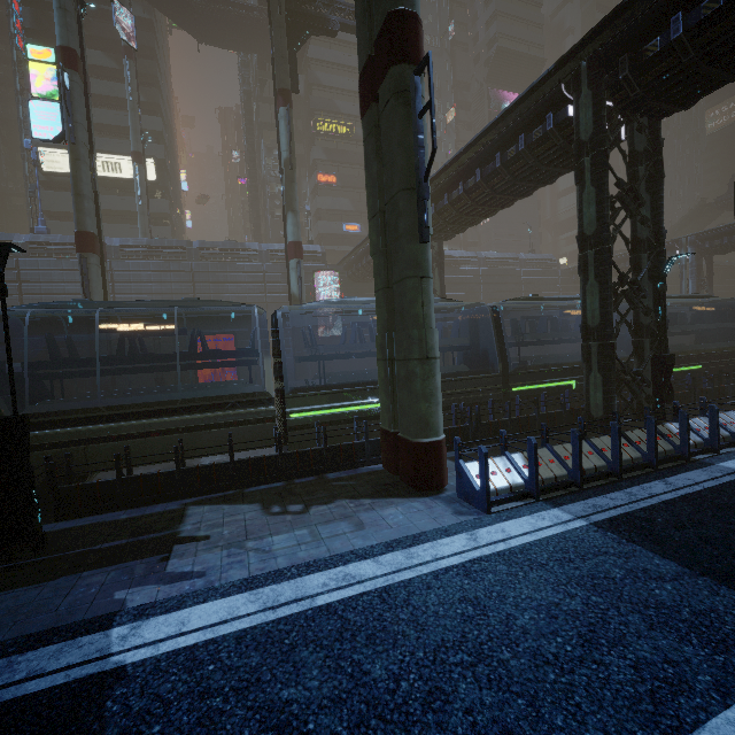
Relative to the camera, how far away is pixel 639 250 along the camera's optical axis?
42.7ft

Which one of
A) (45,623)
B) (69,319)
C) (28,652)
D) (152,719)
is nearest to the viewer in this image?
(152,719)

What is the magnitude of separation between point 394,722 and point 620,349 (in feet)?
63.0

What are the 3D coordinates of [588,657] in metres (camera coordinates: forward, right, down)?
(3.74, 2.25, 2.95)

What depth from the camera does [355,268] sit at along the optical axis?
33.3 meters

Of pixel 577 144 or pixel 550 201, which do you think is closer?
pixel 577 144

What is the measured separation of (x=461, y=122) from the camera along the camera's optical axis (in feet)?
190

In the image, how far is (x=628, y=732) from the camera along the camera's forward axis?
3.01 m

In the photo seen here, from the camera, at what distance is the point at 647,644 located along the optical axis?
12.6 ft

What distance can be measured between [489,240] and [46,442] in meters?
58.6

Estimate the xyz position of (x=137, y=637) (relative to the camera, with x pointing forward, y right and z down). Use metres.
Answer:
(4.40, -2.76, 3.24)

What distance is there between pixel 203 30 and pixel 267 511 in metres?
52.0

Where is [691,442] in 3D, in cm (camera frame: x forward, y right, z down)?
(959, 846, 196)

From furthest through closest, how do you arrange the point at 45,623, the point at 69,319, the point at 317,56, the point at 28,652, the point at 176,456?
the point at 317,56
the point at 69,319
the point at 176,456
the point at 45,623
the point at 28,652

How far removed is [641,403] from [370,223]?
38.5ft

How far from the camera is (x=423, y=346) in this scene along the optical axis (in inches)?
311

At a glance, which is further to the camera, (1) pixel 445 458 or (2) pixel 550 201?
(2) pixel 550 201

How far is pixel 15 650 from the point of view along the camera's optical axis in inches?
170

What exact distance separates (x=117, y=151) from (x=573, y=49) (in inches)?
1799

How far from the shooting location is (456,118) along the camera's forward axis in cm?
5722

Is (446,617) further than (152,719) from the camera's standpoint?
Yes

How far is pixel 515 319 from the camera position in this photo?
14719 mm

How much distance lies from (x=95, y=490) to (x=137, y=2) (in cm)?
5624
